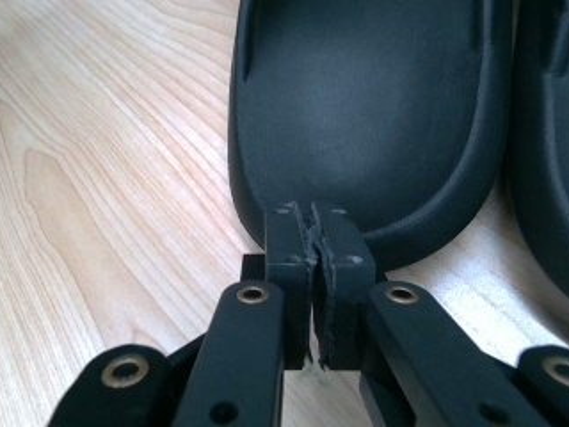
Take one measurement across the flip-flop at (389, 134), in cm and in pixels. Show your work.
Actual size ≈ 8.2 cm
Edges: (230, 134), (505, 134)
Size in pixels = 505 - 230 = 275 px
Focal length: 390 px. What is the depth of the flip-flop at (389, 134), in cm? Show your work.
Distance = focal length * actual size / size in pixels = 390 * 8.2 / 275 = 11.6 cm
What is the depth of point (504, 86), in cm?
11.2
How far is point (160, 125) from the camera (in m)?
0.183
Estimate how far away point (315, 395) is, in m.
0.113
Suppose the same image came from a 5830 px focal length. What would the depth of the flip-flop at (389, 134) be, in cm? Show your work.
Distance = focal length * actual size / size in pixels = 5830 * 8.2 / 275 = 173.8 cm
